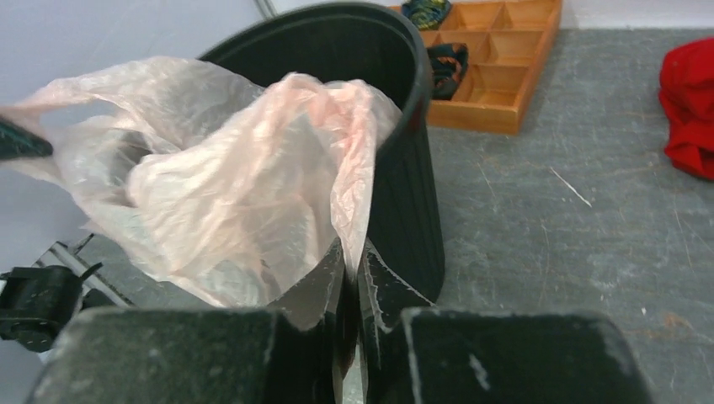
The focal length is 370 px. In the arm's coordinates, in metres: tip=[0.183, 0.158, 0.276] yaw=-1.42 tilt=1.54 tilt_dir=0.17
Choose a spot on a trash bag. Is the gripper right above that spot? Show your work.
Trash bag: pixel (219, 177)
Going straight down, the gripper lands at: (446, 378)
Offset right in the picture ≈ -0.055 m
Offset up in the picture ≈ 0.032 m
Picture right, in the arm's axes = (cos(yaw), sin(yaw)) = (cos(-1.42), sin(-1.42)) = (0.150, -0.989)
Picture up, in the arm's axes = (-sin(yaw), cos(yaw)) = (0.989, 0.150)
Move = offset right × picture right + offset up × picture up = -0.055 × (0.150, -0.989) + 0.032 × (0.989, 0.150) = (0.023, 0.059) m
Goal = tip + move = (0.183, 0.158) + (0.023, 0.059) = (0.206, 0.217) m
Distance to move = √(0.023² + 0.059²) = 0.063 m
Lined up (within 0.02 m)? 0.063 ≥ 0.02, so no
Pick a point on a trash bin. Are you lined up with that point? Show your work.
Trash bin: pixel (338, 41)
Going straight down, the gripper lands at: (446, 378)
Offset right in the picture ≈ -0.027 m
Offset up in the picture ≈ 0.225 m
Picture right, in the arm's axes = (cos(yaw), sin(yaw)) = (cos(-1.42), sin(-1.42)) = (0.150, -0.989)
Picture up, in the arm's axes = (-sin(yaw), cos(yaw)) = (0.989, 0.150)
Move = offset right × picture right + offset up × picture up = -0.027 × (0.150, -0.989) + 0.225 × (0.989, 0.150) = (0.218, 0.060) m
Goal = tip + move = (0.183, 0.158) + (0.218, 0.060) = (0.401, 0.218) m
Distance to move = √(0.218² + 0.060²) = 0.226 m
Lined up (within 0.02 m)? 0.226 ≥ 0.02, so no
